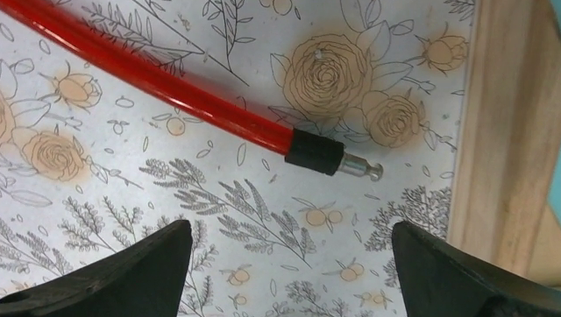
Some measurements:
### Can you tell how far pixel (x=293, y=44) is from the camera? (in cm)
17.5 centimetres

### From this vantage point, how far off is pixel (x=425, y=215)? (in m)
0.214 metres

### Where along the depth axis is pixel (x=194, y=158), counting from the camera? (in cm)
19.7 centimetres

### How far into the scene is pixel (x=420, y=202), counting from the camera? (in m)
0.210 metres

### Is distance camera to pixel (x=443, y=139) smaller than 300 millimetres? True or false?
true

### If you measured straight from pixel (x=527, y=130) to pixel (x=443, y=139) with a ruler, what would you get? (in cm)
5.7 centimetres

